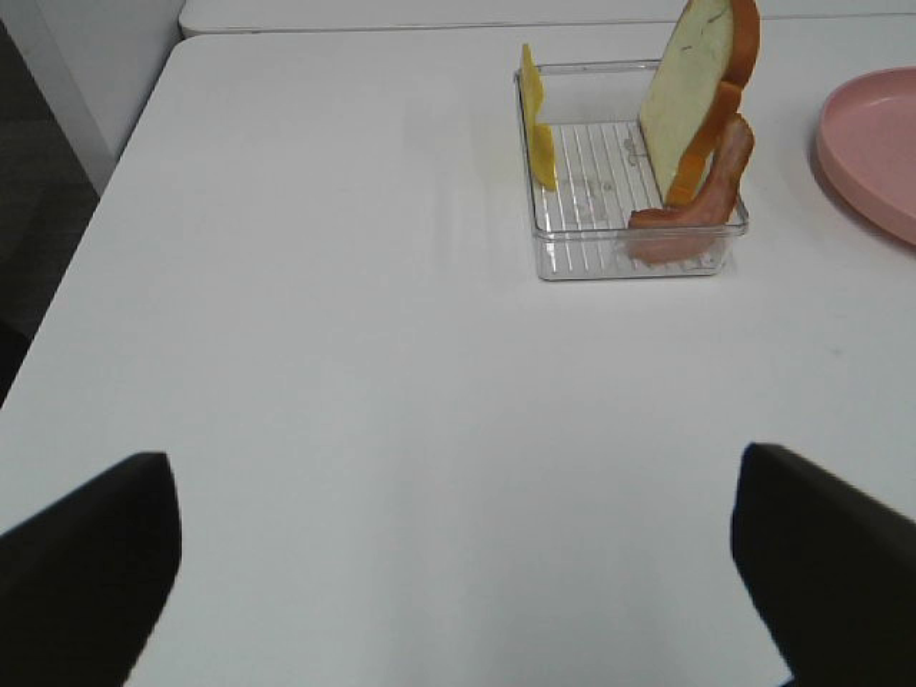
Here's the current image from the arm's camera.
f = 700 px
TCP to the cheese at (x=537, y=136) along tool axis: 41 cm
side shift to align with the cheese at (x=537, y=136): 6 cm right
